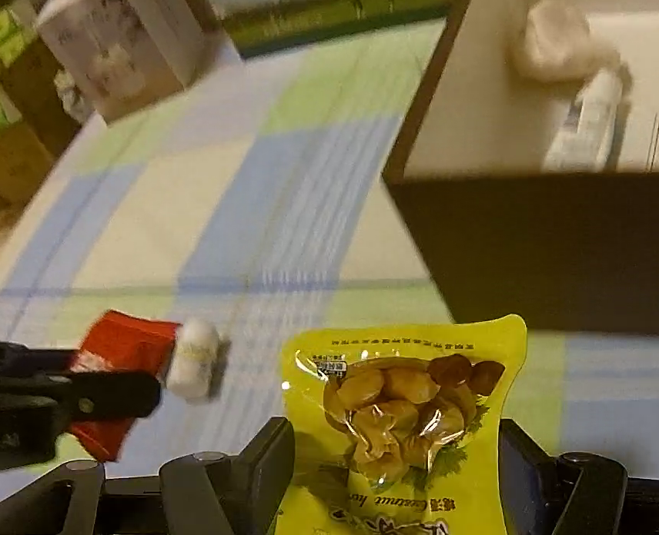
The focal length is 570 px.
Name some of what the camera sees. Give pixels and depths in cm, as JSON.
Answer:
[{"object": "yellow snack pouch", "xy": [400, 445], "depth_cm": 13.6}]

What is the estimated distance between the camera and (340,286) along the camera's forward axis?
0.372 m

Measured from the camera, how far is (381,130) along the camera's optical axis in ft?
1.526

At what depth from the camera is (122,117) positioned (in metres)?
0.717

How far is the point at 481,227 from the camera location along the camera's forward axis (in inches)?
9.37

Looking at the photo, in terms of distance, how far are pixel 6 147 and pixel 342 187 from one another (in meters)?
1.171

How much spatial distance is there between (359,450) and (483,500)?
0.033m

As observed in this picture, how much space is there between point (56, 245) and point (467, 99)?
0.470 m

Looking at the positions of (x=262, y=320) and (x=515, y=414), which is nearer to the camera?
(x=515, y=414)

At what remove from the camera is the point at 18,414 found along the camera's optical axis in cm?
15.1

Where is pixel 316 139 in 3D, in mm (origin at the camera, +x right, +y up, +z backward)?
(-13, 111, -494)

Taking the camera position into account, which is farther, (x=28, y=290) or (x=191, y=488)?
(x=28, y=290)

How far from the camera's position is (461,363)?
0.147 metres

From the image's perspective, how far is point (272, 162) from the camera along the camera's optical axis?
1.632ft

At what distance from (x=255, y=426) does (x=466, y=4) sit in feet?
0.942

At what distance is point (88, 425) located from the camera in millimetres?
189

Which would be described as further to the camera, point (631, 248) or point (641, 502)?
point (631, 248)

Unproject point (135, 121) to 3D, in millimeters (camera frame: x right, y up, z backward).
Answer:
(-251, 187, -696)
